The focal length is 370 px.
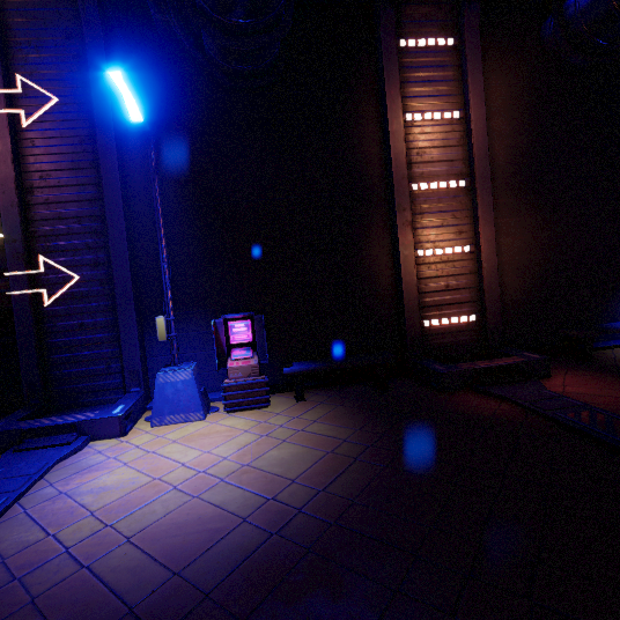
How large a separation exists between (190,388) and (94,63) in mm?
7260

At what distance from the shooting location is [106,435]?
6.77 meters

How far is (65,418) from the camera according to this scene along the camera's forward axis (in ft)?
22.4

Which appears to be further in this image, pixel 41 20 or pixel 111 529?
pixel 41 20

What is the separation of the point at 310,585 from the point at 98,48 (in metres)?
10.2

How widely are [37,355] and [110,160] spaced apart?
454 cm

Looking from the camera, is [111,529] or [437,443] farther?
[437,443]

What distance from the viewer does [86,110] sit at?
7786mm

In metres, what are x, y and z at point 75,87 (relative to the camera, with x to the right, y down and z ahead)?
(-5.20, -4.95, 7.72)

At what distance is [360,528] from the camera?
13.0 feet

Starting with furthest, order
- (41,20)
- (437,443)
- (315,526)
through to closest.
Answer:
1. (41,20)
2. (437,443)
3. (315,526)

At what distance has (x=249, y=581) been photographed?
132 inches

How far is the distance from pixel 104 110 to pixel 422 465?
911 centimetres

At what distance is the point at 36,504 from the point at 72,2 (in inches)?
382

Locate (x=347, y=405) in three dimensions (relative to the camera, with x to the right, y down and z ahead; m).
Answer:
(0.73, 1.88, 7.54)

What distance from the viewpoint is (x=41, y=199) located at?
7.77 metres

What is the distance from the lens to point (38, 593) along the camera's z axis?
3.36 meters

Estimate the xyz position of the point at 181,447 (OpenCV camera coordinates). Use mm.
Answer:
(-2175, 2279, 6211)

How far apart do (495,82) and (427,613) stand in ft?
36.6

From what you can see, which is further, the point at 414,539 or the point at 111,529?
the point at 111,529

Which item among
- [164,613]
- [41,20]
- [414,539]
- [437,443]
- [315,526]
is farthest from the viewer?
[41,20]

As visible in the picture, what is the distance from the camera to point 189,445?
245 inches

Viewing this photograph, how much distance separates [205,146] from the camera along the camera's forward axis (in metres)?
8.43
